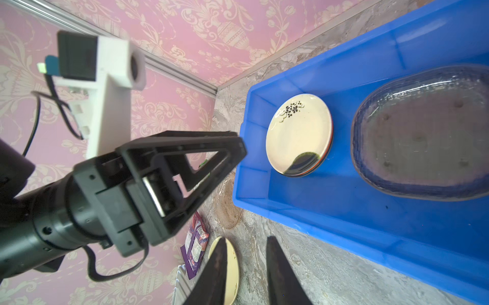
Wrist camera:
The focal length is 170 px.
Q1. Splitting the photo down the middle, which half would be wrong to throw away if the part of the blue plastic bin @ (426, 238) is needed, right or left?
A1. right

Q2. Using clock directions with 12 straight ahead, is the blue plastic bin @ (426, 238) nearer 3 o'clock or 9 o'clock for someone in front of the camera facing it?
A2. 9 o'clock

